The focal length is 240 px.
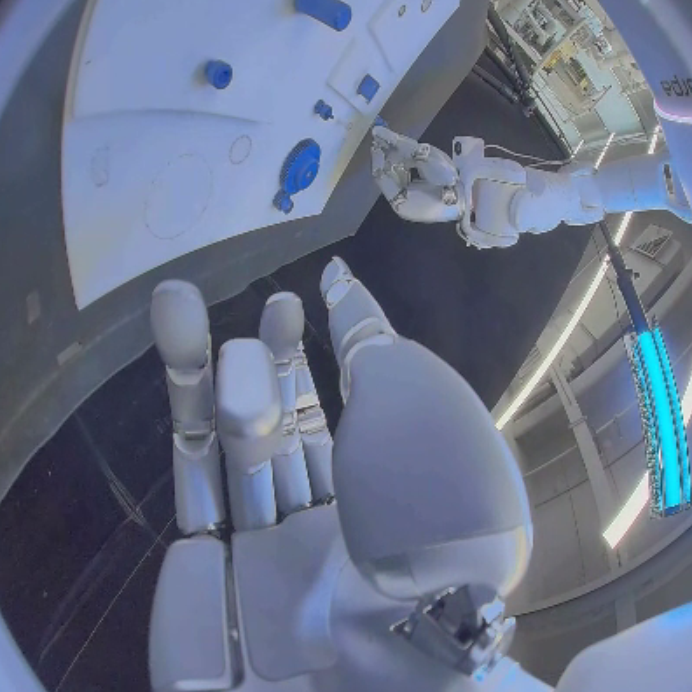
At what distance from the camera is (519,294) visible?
3.257 ft

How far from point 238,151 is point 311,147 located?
0.333ft

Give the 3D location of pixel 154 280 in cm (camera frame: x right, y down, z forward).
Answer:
(-18.5, -5.3, 18.2)

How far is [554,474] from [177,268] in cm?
261.3

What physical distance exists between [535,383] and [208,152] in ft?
7.756

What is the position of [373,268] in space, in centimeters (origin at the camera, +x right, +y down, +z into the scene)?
(13.1, -30.5, 112.2)

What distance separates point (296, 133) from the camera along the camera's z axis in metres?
0.216

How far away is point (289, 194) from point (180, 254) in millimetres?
148

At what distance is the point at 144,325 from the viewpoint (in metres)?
0.196

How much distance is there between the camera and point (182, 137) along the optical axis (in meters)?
0.114

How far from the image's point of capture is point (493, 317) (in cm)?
105.5

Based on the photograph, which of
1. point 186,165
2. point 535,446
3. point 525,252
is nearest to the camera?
point 186,165

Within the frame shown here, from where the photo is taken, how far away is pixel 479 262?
1.005 meters

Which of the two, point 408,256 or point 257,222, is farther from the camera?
point 408,256

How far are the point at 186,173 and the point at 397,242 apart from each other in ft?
3.374

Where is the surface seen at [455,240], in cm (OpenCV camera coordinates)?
(50.9, -40.5, 99.8)

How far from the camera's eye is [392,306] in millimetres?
1164

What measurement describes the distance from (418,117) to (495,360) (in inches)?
40.73

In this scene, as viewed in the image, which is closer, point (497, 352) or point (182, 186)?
point (182, 186)

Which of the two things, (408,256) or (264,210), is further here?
(408,256)

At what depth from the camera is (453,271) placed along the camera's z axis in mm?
1049

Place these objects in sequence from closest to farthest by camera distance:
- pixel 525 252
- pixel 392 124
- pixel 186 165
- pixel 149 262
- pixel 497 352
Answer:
pixel 186 165 → pixel 149 262 → pixel 392 124 → pixel 525 252 → pixel 497 352

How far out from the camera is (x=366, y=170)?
0.473 meters
